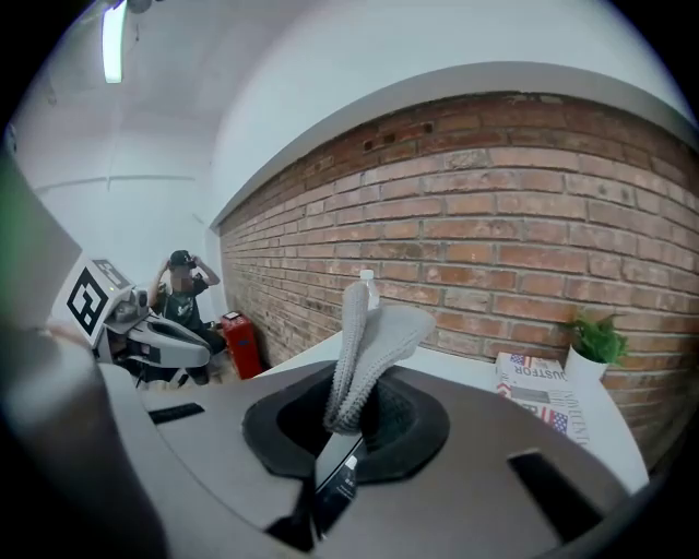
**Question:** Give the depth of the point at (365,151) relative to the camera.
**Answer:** Approx. 46.6cm

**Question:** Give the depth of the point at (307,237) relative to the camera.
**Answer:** Approx. 69.2cm

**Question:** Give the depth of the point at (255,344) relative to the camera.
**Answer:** Approx. 112.6cm

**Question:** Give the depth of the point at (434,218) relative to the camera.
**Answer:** Approx. 38.3cm

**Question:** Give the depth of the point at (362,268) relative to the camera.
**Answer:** Approx. 54.0cm

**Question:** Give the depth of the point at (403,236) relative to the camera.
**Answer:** Approx. 43.9cm

